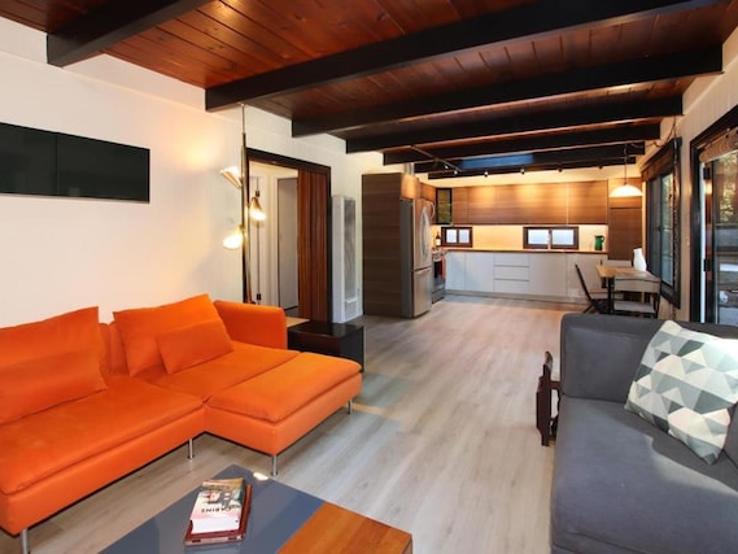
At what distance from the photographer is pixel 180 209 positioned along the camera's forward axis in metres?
3.61

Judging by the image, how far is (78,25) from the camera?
2.49 metres

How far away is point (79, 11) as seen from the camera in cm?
243

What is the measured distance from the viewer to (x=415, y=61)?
274 cm

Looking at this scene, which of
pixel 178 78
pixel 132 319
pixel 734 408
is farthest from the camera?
pixel 178 78

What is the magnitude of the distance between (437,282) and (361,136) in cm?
330

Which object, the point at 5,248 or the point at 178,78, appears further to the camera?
the point at 178,78

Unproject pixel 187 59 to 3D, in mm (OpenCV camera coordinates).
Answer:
(-1326, -1589, 3132)

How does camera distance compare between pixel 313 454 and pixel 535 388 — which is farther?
pixel 535 388

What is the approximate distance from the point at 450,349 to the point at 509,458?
7.88ft

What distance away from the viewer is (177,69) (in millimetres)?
3320

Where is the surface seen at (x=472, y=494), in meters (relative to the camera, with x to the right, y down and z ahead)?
(0.54, 1.13, 2.26)

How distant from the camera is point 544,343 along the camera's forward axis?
17.4ft

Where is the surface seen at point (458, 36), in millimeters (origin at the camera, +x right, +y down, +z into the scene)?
(528, -1422, 2587)

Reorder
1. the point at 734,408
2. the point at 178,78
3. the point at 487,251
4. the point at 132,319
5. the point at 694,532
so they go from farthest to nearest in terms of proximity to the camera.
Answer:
the point at 487,251 > the point at 178,78 > the point at 132,319 > the point at 734,408 > the point at 694,532

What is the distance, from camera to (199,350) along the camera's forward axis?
9.99 ft

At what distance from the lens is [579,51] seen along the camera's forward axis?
10.2 feet

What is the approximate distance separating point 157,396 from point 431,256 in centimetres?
561

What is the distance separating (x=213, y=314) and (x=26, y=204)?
1.40 metres

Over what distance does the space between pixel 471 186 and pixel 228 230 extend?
622cm

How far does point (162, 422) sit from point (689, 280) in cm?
449

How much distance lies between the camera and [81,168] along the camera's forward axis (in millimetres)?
2861

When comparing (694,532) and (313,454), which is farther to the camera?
(313,454)
